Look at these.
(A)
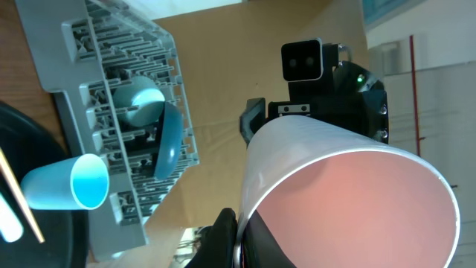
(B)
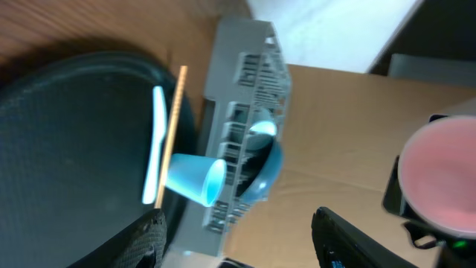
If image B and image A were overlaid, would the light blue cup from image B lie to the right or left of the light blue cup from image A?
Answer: right
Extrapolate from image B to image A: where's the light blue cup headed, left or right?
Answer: left
